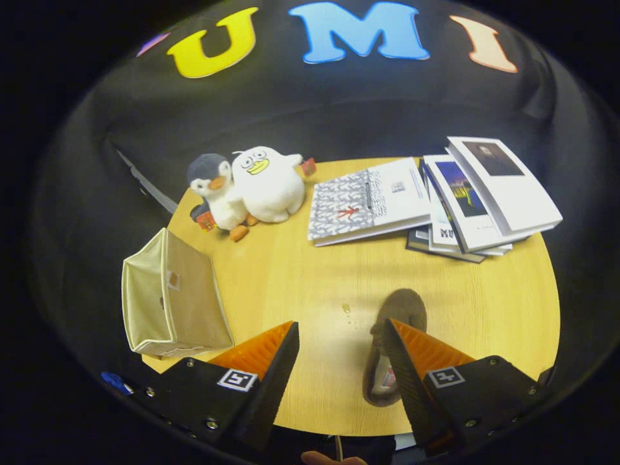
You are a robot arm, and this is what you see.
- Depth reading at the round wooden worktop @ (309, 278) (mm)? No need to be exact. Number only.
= 407
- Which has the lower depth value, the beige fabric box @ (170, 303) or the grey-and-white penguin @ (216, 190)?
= beige fabric box
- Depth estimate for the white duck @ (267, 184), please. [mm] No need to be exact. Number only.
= 424
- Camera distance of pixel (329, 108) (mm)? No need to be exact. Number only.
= 513
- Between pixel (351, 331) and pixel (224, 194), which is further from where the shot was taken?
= pixel (224, 194)
